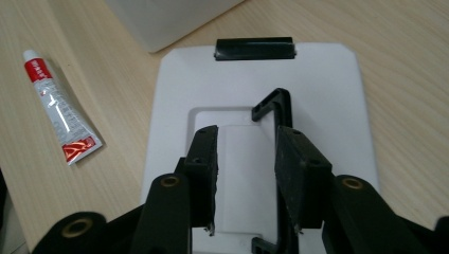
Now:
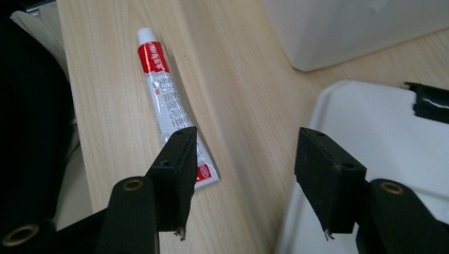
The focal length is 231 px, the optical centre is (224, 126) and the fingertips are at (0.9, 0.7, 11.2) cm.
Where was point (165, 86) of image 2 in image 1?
[48, 88]
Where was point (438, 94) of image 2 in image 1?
[231, 41]
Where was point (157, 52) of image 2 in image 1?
[39, 65]
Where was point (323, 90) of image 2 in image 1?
[161, 61]
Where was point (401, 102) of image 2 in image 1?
[207, 54]
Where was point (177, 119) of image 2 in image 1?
[62, 109]
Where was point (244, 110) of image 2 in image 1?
[116, 91]
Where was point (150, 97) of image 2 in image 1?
[39, 100]
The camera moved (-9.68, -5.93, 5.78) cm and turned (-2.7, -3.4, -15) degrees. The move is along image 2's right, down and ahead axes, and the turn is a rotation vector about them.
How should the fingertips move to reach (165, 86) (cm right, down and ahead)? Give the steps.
Same point in image 1: (48, 88)
Lens distortion: small
With the camera's turn undone = (48, 88) rotated by (2.7, 3.4, 15) degrees = (83, 37)
Disparity in x = 83 − 165 = -82 px
Pixels from centre = 83 − 224 = -141 px
Depth = (focal length × move right − pixels from centre × move ahead) ÷ disparity = (231 × (-9.68) − (-141) × 5.78) ÷ (-82) = (-2236.08 − (-814.98)) ÷ (-82) = -1421.1 ÷ (-82) = 17.3 cm
Right of the camera = (x − centre x) × depth ÷ focal length = (165 − 224) × 17.3 ÷ 231 = -4.4 cm
Down from the camera = (y − centre y) × depth ÷ focal length = (86 − 126) × 17.3 ÷ 231 = -3.0 cm
Offset = (right, down, depth) − fingertips = (-4.4, -3.0, 17.3) − (0.9, 0.7, 11.2) = (-5.3, -3.7, 6.1) cm
Between the fingers? no
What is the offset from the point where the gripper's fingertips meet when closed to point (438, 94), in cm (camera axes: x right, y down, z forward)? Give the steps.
Same point in image 1: (231, 41)
Lens distortion: small
With the camera's turn undone = (231, 41) rotated by (2.7, 3.4, 15) degrees = (269, 35)
Disparity in x = 269 − 438 = -169 px
Pixels from centre = 269 − 224 = 45 px
Depth = (focal length × move right − pixels from centre × move ahead) ÷ disparity = (231 × (-9.68) − 45 × 5.78) ÷ (-169) = (-2236.08 − 260.1) ÷ (-169) = -2496.18 ÷ (-169) = 14.8 cm
Right of the camera ≈ 13.9 cm
Down from the camera ≈ -2.1 cm
Offset = (right, down, depth) − fingertips = (13.9, -2.1, 14.8) − (0.9, 0.7, 11.2) = (13.0, -2.8, 3.6) cm
Between the fingers? no
